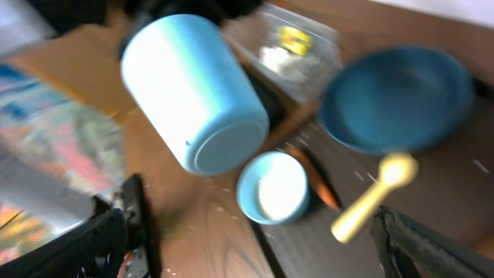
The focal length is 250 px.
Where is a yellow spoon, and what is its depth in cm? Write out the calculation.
Location: (398, 165)
Edges: (333, 233), (411, 156)
Size in the image = sqrt((411 - 333)^2 + (233 - 156)^2) = 110 px
Physical size: about 15.8 cm
Depth = focal length * physical size / size in the image = 250 * 15.8 / 110 = 35.9 cm
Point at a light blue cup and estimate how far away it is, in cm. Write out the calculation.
Location: (275, 162)
Edges: (237, 195), (306, 181)
Size in the image = sqrt((306 - 237)^2 + (195 - 181)^2) = 70 px
Physical size: about 12.2 cm
Depth = focal length * physical size / size in the image = 250 * 12.2 / 70 = 43.6 cm
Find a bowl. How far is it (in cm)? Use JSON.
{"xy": [273, 192], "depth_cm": 44.2}
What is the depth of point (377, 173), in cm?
37.4
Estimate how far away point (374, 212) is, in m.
0.35
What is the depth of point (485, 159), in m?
0.31
